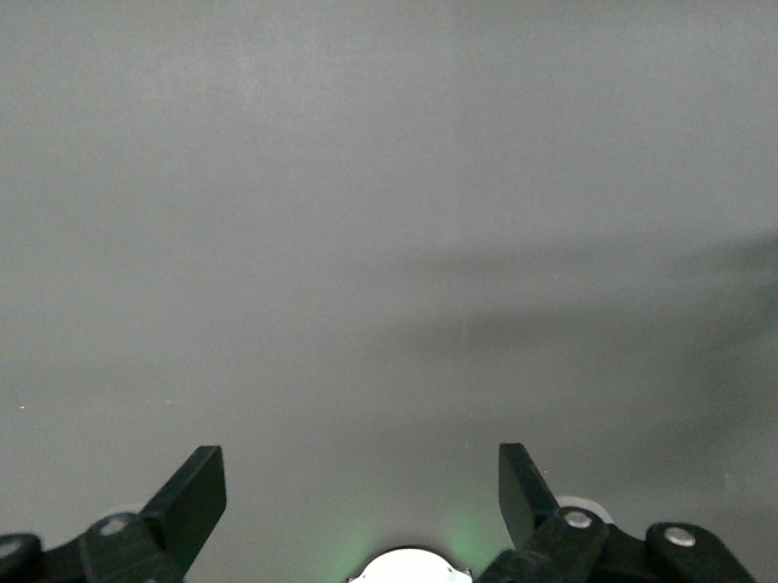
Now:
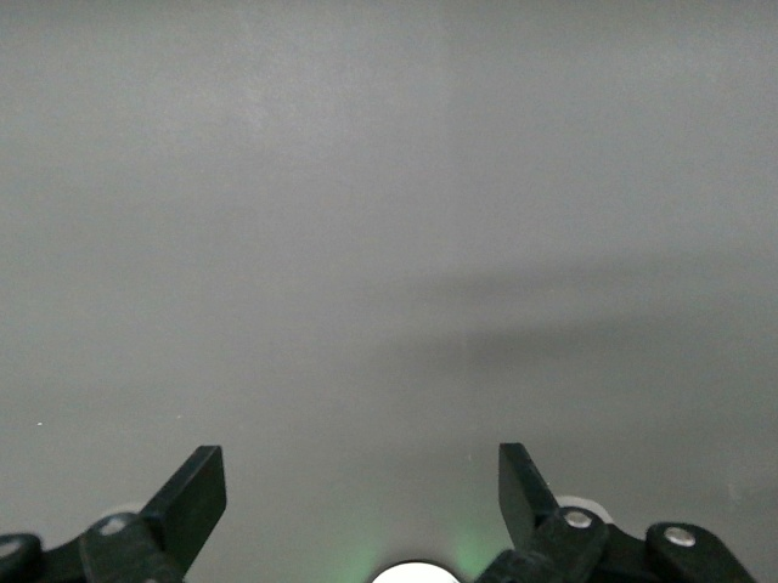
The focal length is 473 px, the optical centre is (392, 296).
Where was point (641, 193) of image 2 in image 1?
[652, 177]
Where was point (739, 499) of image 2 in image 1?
[736, 489]
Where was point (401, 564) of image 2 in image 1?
[395, 549]
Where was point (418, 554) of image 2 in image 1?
[413, 540]
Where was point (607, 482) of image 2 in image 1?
[605, 471]
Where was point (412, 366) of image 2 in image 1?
[410, 352]
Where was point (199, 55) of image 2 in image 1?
[187, 18]
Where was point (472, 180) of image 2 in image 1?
[477, 159]
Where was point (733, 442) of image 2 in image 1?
[733, 432]
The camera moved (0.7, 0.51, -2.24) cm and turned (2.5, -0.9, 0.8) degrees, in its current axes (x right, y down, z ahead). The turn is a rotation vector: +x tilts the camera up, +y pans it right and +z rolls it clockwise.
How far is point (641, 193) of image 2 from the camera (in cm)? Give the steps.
Match in image 1: (652, 177)
Lens distortion: small
With the camera's turn undone = (652, 177) rotated by (-2.5, 0.9, -0.8) degrees = (658, 194)
Shift in x = 658 - 641 = 17 px
Pixels from centre = 658 - 392 = 266 px
Depth = (focal length * move right - pixels from centre * move ahead) / shift = (473 * 0.7 - 266 * (-2.24)) / 17 = (331.1 - (-595.84)) / 17 = 926.94 / 17 = 54.5 cm
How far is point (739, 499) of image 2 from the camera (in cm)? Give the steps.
Match in image 1: (736, 489)
Lens distortion: small
With the camera's turn undone = (736, 489) rotated by (-2.5, 0.9, -0.8) degrees = (757, 511)
Shift in x = 757 - 739 = 18 px
Pixels from centre = 757 - 392 = 365 px
Depth = (focal length * move right - pixels from centre * move ahead) / shift = (473 * 0.7 - 365 * (-2.24)) / 18 = (331.1 - (-817.6)) / 18 = 1148.7 / 18 = 63.8 cm
